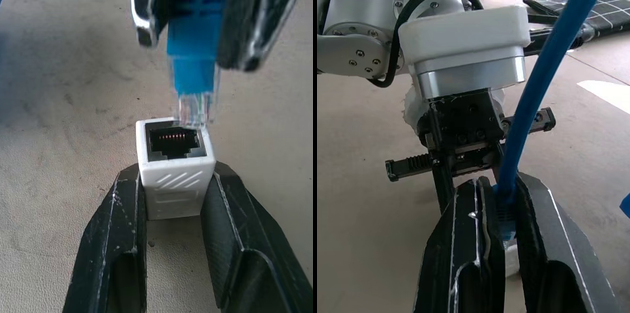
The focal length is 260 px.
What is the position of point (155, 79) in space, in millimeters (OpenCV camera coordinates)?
(-1, -38, 129)

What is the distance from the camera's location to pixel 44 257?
8.2 centimetres

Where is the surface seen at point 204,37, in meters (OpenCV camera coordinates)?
(0.010, -0.025, 0.055)

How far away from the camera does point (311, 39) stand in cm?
15.3

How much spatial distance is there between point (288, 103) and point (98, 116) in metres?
0.09

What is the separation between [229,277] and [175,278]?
24mm

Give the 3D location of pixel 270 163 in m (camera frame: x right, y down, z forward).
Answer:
(0.046, 0.003, 0.106)

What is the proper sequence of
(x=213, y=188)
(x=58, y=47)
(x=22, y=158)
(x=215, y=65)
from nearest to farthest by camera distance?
(x=215, y=65)
(x=213, y=188)
(x=22, y=158)
(x=58, y=47)

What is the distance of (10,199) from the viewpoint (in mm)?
92

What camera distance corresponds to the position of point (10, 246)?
0.273ft

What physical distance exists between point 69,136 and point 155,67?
0.06 m

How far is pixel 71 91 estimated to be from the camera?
0.404 feet

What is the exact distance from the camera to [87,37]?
14.6 cm

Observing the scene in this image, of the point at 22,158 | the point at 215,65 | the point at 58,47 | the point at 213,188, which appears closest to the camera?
the point at 215,65

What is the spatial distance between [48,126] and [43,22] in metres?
0.08

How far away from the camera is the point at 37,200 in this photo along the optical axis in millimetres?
93

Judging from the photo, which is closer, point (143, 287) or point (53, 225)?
point (143, 287)

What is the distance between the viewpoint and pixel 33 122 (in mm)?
112

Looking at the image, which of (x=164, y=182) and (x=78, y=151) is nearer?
(x=164, y=182)

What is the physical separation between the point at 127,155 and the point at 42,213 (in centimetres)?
3.8

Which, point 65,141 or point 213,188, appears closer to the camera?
point 213,188

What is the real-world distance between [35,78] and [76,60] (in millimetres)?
23

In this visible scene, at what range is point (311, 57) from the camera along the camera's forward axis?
14.4 cm
